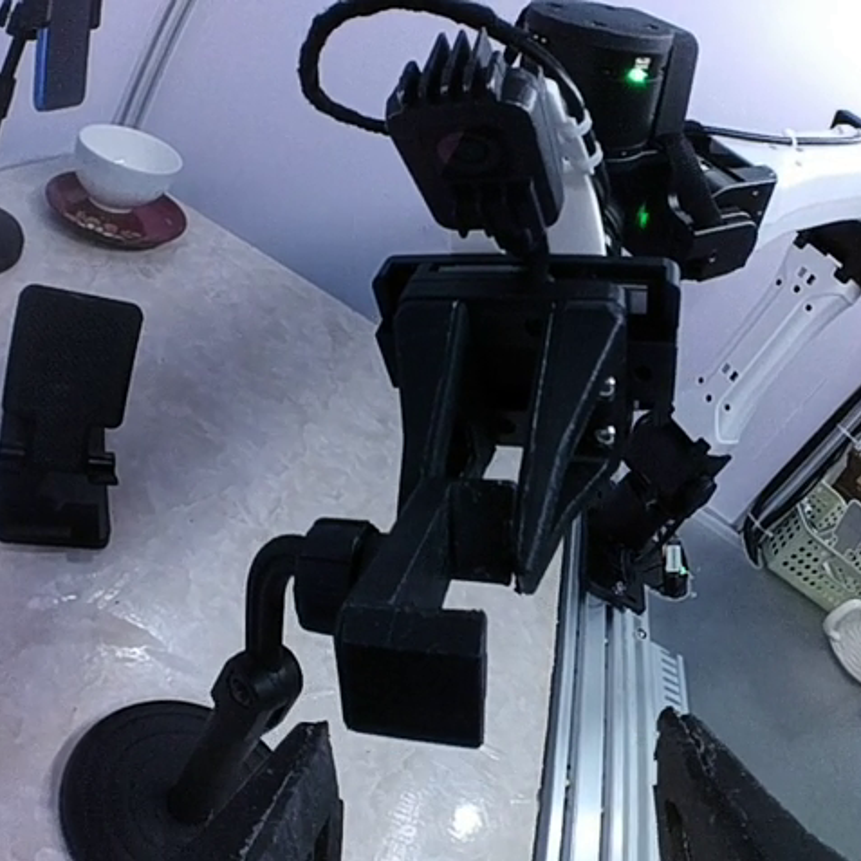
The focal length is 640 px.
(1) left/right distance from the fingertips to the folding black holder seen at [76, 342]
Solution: 20.7cm left
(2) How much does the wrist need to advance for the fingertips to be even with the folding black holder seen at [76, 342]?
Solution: 20.4cm
